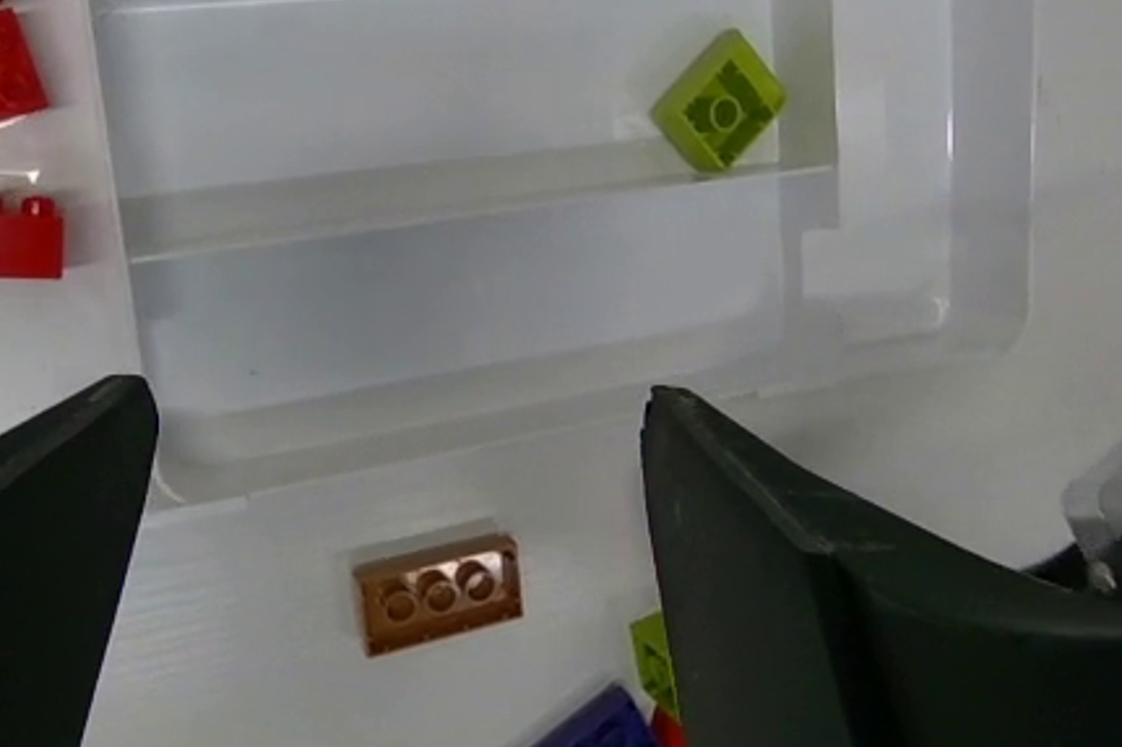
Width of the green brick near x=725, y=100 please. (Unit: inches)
It's about 2 in across.
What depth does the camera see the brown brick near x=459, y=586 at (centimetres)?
About 39 cm from the camera.
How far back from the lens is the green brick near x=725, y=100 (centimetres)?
Looks like 38 cm.
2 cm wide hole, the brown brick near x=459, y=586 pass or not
no
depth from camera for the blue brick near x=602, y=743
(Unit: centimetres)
42 cm or so.
